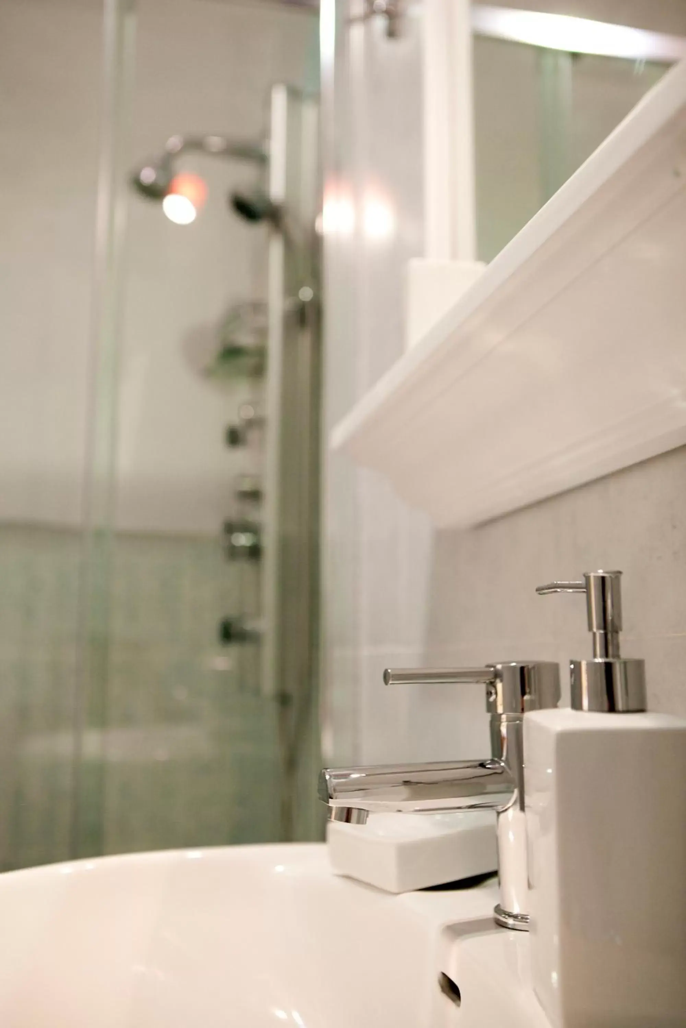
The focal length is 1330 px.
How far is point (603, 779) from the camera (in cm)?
60.2
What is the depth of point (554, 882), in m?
0.60
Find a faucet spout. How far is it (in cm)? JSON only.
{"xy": [417, 786], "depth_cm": 71.3}
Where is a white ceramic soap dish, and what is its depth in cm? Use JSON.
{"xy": [414, 849], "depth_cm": 77.4}
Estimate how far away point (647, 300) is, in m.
0.65
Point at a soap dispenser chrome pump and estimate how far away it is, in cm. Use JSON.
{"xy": [607, 661], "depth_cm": 64.7}
